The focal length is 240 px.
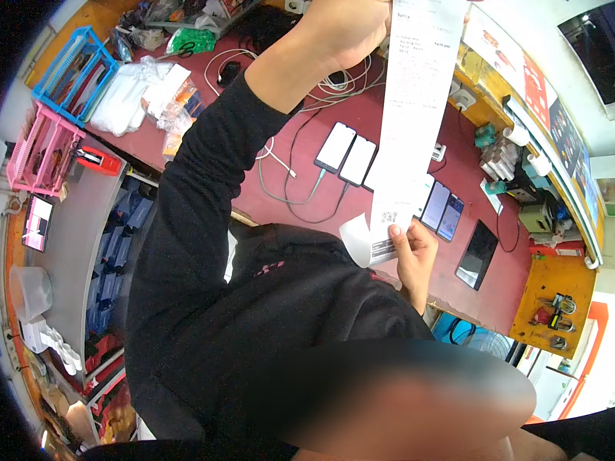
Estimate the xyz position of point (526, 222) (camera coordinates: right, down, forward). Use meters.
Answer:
(1.028, -0.051, 0.760)

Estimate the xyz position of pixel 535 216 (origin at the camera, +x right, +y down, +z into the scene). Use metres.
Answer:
(1.032, -0.075, 0.703)

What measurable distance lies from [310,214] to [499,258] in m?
0.841

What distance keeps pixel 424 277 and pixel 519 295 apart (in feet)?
3.372

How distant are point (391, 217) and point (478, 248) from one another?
0.751 m

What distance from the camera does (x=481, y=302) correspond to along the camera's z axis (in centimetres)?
76.3

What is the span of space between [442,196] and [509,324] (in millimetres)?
779

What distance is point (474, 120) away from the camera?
0.746 meters

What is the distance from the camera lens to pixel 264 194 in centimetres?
66.9

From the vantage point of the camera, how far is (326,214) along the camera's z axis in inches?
26.72

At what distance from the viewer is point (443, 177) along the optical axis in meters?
0.736

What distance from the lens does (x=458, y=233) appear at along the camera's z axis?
29.35 inches

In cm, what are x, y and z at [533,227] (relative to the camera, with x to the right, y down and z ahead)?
(106.3, -2.5, 73.6)

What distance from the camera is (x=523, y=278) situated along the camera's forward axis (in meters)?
0.789

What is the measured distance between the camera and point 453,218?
2.412 feet

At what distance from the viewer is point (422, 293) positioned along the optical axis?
313 mm

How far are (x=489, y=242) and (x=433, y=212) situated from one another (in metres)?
0.346
